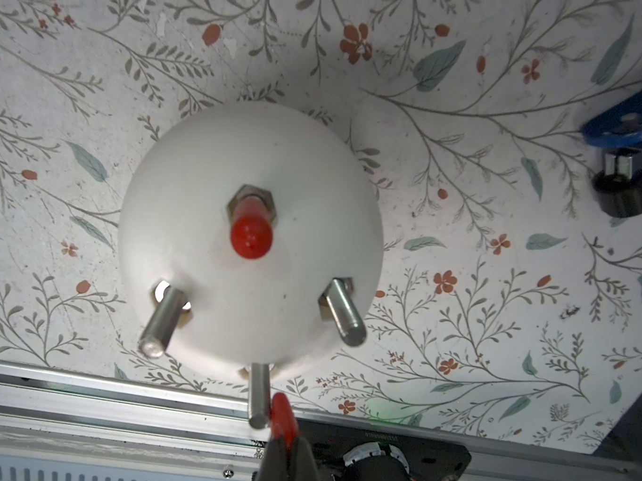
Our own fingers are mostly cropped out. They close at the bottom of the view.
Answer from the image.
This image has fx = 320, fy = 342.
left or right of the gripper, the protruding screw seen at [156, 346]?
left
